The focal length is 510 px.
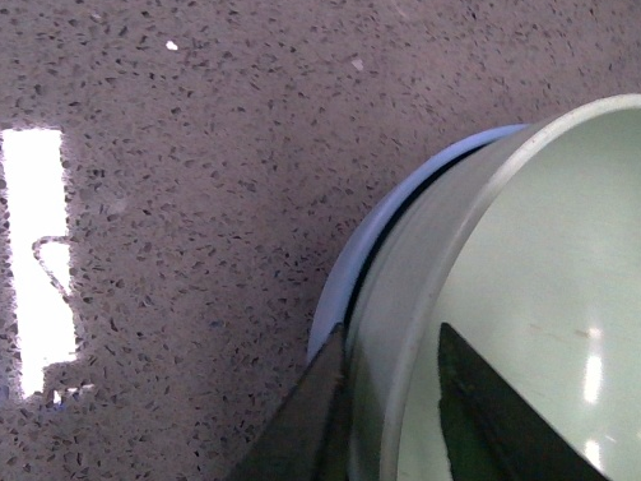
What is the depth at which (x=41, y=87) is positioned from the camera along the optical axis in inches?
5.81

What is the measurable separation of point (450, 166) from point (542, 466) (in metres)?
0.07

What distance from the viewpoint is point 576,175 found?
0.14 metres

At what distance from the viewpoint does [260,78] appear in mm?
167

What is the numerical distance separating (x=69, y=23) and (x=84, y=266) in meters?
0.07

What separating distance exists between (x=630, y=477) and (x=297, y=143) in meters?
0.15

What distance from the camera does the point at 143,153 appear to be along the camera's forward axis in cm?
15.5

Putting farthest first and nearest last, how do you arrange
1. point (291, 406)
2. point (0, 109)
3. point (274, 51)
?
point (274, 51)
point (0, 109)
point (291, 406)

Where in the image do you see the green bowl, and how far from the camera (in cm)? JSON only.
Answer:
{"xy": [594, 294], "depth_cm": 16.5}

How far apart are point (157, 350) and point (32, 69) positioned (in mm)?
89

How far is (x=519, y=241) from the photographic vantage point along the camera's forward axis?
0.16m

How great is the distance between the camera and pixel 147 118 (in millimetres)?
156

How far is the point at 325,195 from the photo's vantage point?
0.564 feet

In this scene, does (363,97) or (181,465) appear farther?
(363,97)

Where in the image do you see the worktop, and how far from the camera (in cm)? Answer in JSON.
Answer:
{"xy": [187, 101], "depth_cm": 16.0}

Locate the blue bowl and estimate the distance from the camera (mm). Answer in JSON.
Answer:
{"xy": [365, 255], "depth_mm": 111}

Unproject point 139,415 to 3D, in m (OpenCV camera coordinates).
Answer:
(-0.052, 0.050, 0.149)

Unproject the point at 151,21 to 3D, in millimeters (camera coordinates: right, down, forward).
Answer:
(-53, -69, 158)

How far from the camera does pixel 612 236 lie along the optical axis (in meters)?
0.16

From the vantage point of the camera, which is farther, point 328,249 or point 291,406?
point 328,249
